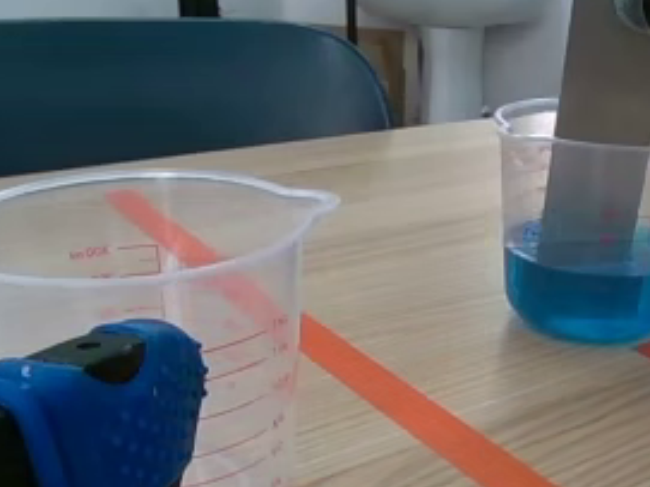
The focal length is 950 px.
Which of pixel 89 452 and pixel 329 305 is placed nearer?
pixel 89 452

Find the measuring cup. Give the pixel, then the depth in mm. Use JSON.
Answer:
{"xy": [243, 399], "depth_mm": 250}

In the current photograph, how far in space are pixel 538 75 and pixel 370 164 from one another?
7.214 feet

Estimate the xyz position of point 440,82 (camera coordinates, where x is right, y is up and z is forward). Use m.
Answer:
(0.306, 0.418, 2.540)

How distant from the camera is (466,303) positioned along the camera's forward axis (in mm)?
430

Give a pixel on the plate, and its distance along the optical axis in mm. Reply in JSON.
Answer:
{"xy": [598, 101], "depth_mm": 363}

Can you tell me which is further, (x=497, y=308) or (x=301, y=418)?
(x=497, y=308)

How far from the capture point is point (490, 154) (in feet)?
2.276

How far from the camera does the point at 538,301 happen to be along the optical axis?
15.10 inches

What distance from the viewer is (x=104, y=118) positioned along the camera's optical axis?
723 mm

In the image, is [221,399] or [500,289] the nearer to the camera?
[221,399]

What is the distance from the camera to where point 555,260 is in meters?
0.370

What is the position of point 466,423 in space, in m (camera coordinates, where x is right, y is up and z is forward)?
(0.049, -0.063, 0.326)

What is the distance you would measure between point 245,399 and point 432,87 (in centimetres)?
237.3

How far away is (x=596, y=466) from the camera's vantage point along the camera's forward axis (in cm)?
29.5

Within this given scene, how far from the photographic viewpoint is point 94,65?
732 mm

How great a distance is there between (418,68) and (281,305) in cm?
250.1

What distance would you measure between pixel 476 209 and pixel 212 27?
0.971 feet

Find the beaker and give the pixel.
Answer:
(603, 219)

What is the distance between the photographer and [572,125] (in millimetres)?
369
